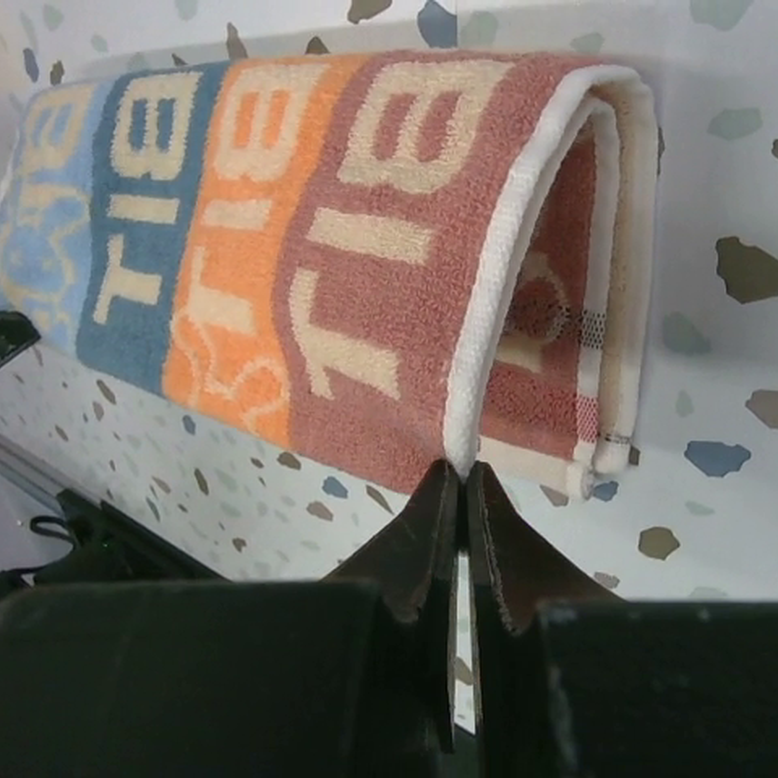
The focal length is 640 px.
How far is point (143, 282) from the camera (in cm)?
21.6
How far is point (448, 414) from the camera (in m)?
0.133
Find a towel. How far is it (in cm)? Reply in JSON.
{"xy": [376, 260], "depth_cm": 14.6}
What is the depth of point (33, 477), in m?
0.621
